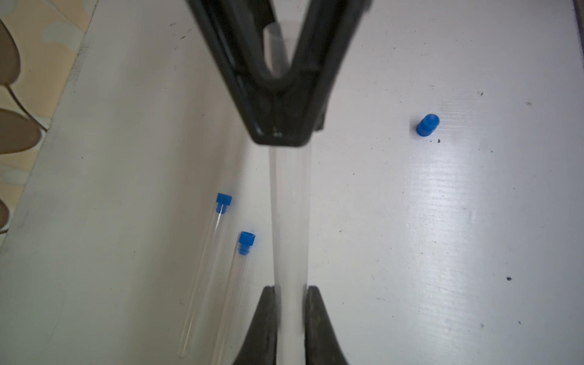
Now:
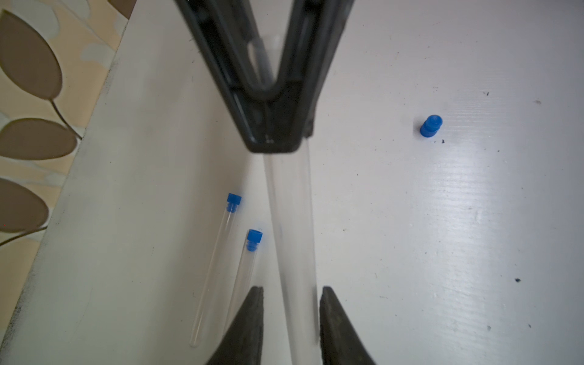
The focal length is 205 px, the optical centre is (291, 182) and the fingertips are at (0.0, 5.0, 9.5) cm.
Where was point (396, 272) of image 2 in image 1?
[392, 273]
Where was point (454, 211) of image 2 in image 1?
[449, 211]
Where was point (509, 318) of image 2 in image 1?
[500, 315]
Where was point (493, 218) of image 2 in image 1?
[487, 218]
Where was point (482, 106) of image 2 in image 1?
[476, 105]
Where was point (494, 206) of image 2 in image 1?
[487, 206]
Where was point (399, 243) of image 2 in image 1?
[395, 244]
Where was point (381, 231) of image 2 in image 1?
[378, 231]
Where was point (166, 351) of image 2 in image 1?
[151, 363]
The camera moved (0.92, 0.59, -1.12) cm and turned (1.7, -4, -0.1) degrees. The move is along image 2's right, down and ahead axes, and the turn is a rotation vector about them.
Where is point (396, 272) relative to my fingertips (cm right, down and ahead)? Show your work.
In image 1: (392, 273)
Lens distortion: small
Corrected for the turn = (392, 273) rotated by (-1.7, 4, 0.1) degrees = (412, 284)
Disparity in x = 412 - 396 = 16 px
Pixels from centre = 412 - 291 = 121 px
Depth = (focal length * move right - pixels from centre * move ahead) / disparity = (205 * 0.92 - 121 * (-1.12)) / 16 = (188.6 - (-135.52)) / 16 = 324.12 / 16 = 20.3 cm
Right of the camera: about 10.4 cm
Down from the camera: about 8.4 cm
Offset = (right, down, depth) - fingertips = (10.4, 8.4, 20.3) - (0.0, 5.0, 9.5) = (10.4, 3.4, 10.8) cm
Would the fingertips close on that exact spot? no
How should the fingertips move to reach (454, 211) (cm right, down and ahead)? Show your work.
In image 1: (449, 211)
Lens distortion: small
Corrected for the turn = (449, 211) rotated by (-1.7, 4, 0.1) degrees = (474, 219)
Disparity in x = 474 - 454 = 20 px
Pixels from centre = 474 - 291 = 183 px
Depth = (focal length * move right - pixels from centre * move ahead) / disparity = (205 * 0.92 - 183 * (-1.12)) / 20 = (188.6 - (-204.96)) / 20 = 393.56 / 20 = 19.7 cm
Right of the camera: about 15.7 cm
Down from the camera: about 2.6 cm
Offset = (right, down, depth) - fingertips = (15.7, 2.6, 19.7) - (0.0, 5.0, 9.5) = (15.7, -2.4, 10.2) cm
Would the fingertips close on that exact spot? no
